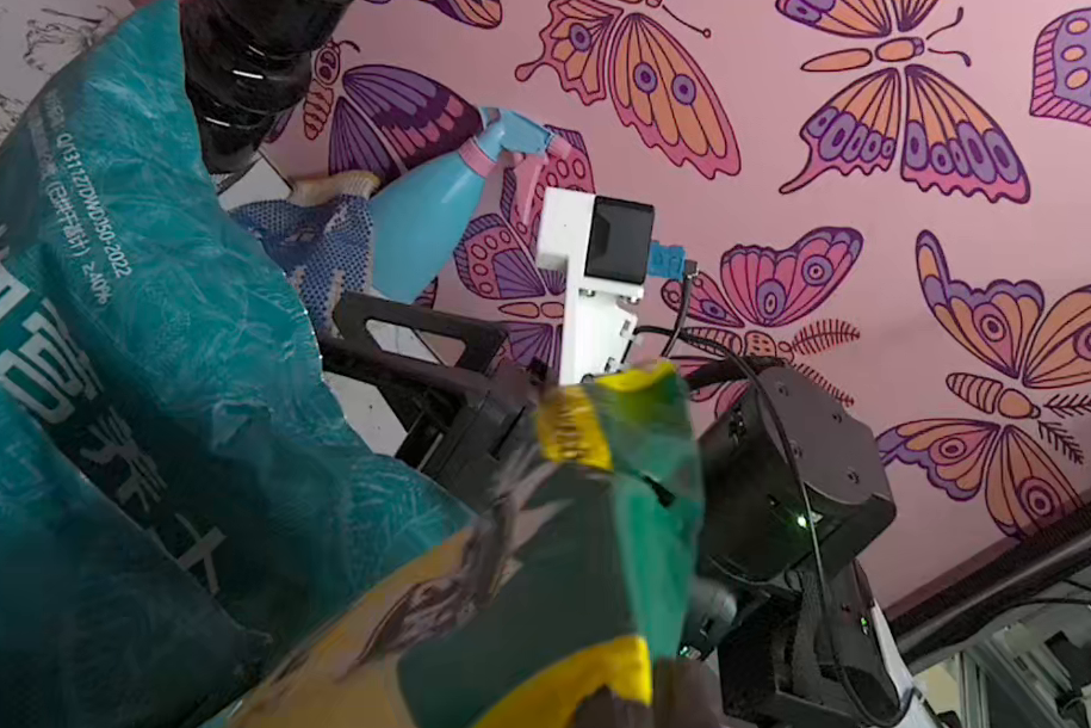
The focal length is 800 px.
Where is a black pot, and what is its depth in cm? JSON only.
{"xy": [273, 7], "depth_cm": 54.6}
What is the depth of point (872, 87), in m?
0.573
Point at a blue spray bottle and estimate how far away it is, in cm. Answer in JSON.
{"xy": [423, 207], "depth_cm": 64.8}
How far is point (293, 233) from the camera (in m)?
0.637
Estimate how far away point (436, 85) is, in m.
0.676
